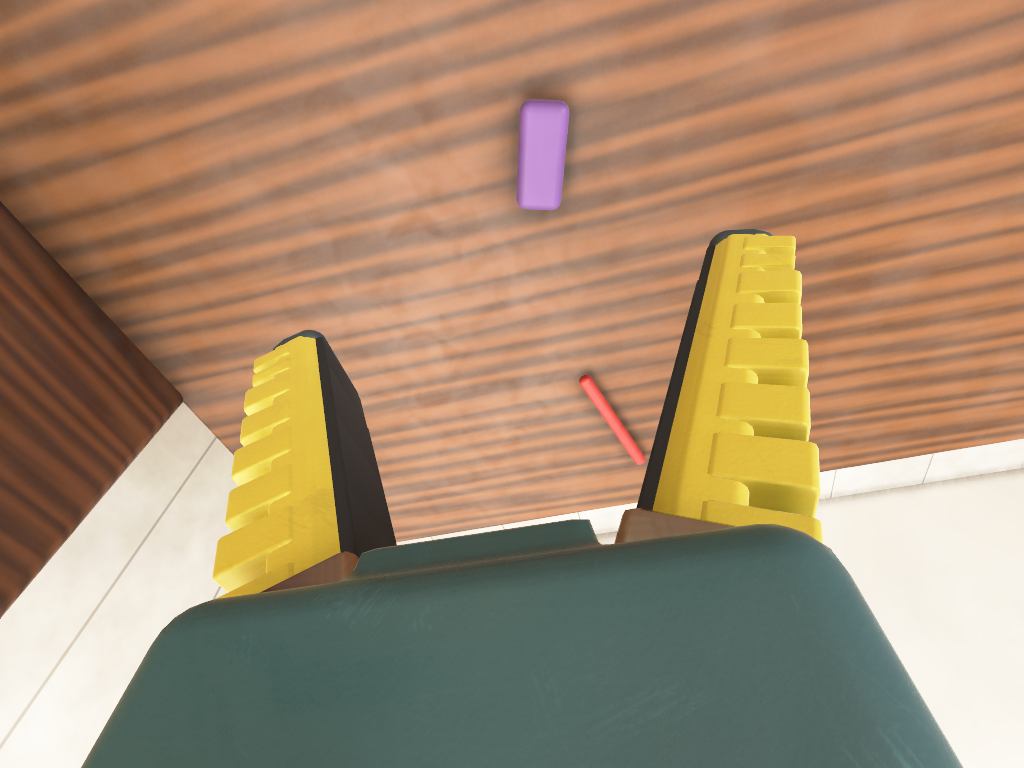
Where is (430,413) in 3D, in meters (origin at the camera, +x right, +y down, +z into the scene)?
(-0.078, 0.028, 0.458)

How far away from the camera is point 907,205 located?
0.332 metres

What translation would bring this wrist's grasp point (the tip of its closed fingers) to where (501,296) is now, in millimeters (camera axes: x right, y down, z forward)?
(-9, -53, 240)

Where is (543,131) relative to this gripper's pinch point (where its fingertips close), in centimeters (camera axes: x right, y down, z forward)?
(1.9, -13.6, 15.0)

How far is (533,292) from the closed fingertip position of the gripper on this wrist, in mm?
244

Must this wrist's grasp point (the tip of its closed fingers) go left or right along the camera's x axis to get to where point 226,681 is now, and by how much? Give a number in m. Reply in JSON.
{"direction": "left", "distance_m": 0.030}

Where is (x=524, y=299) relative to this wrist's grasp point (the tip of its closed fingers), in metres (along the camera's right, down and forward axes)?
(0.010, -0.051, 0.241)

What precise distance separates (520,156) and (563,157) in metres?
0.027

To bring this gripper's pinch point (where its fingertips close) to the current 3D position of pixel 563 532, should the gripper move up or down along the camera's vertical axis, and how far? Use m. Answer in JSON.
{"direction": "down", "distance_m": 0.035}

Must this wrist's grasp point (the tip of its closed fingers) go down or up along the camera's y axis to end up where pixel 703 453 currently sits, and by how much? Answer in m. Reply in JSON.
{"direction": "down", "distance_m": 0.027}

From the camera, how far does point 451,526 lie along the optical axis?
57.2cm

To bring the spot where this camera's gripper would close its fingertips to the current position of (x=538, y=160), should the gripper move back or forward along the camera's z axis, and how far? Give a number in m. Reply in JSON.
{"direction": "forward", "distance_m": 0.160}

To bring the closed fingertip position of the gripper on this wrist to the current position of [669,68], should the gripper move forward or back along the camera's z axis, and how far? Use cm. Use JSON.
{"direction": "forward", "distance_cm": 14.4}

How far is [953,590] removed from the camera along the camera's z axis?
4.634ft

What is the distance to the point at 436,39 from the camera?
276 millimetres

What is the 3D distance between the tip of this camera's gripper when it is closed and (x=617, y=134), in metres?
0.230

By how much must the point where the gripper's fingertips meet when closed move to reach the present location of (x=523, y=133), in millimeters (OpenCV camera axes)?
(7, -136, 151)

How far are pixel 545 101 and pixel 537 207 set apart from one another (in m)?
0.061

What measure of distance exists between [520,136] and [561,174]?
3.4 cm

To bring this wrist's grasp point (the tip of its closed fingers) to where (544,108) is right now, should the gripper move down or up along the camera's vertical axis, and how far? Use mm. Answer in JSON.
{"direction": "up", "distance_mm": 146}
